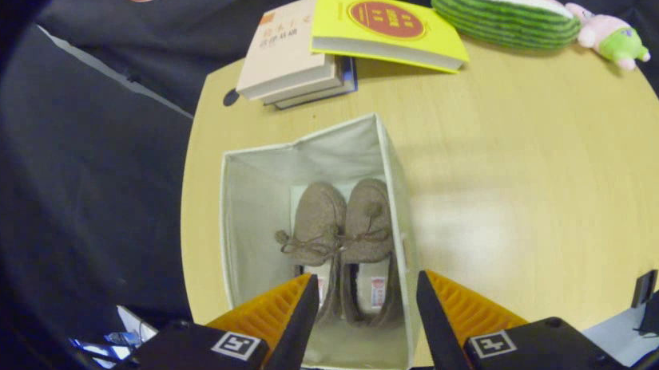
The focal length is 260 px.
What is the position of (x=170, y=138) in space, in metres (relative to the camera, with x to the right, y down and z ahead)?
(-0.640, -0.203, 0.889)

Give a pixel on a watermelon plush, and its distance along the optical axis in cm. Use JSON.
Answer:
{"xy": [506, 17], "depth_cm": 26.3}

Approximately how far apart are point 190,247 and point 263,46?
50.3cm

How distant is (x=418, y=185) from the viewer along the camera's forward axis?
0.374 m

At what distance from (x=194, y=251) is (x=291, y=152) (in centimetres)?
39.9

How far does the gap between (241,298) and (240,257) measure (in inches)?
2.19

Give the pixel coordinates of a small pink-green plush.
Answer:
[610,37]

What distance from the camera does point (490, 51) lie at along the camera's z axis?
37.9 cm

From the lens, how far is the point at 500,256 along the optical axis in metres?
0.300

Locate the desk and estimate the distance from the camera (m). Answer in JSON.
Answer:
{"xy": [526, 202], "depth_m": 0.301}

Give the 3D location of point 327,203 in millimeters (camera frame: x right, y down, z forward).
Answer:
(-2, 28, 346)

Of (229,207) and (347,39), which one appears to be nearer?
(229,207)

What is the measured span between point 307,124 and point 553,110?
453 millimetres

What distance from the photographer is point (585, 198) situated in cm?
25.4

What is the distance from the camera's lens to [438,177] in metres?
0.365

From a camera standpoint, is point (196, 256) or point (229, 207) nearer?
point (229, 207)

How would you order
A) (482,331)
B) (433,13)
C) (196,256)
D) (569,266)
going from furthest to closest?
(196,256) > (433,13) > (569,266) > (482,331)

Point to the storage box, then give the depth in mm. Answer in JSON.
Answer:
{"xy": [263, 202], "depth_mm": 354}

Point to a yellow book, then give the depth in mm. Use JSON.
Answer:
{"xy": [386, 29], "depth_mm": 339}

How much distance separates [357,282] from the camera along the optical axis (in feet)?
1.171

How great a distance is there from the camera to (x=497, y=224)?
0.312m

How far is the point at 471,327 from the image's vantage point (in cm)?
7.9
